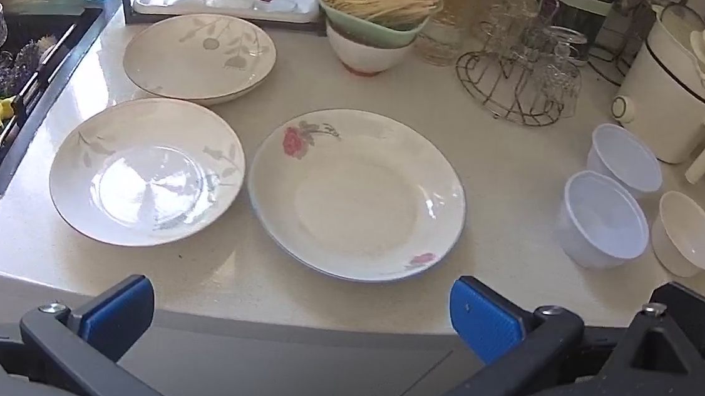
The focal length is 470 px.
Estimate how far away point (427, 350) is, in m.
0.419
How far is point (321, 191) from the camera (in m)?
0.473
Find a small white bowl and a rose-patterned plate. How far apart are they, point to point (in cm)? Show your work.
Small white bowl: at (687, 233), depth ≈ 48.3 cm
Rose-patterned plate: at (357, 195), depth ≈ 47.4 cm
Offset in the image plane ≈ 47.5 cm
Depth offset = 48.3 - 47.4 = 0.9 cm
Total distance = √(offset in the image plane² + depth offset²) = √(47.5² + 0.9²) = 47.5 cm
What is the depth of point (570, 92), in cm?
57.2
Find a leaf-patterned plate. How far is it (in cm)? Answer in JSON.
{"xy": [146, 171], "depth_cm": 46.9}
